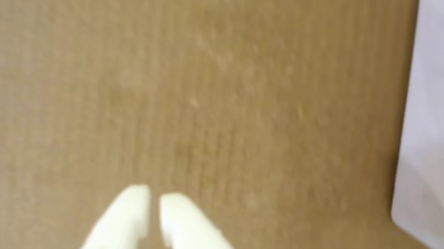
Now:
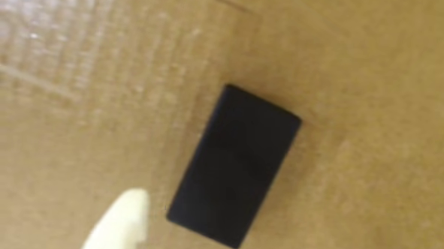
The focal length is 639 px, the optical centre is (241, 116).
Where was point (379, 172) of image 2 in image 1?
out of view
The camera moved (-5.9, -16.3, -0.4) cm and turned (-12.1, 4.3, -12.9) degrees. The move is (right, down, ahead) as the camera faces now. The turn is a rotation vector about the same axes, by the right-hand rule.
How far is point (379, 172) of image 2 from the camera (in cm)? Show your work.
Match in image 1: out of view, so can't triangulate
Depth ≈ 18.0 cm
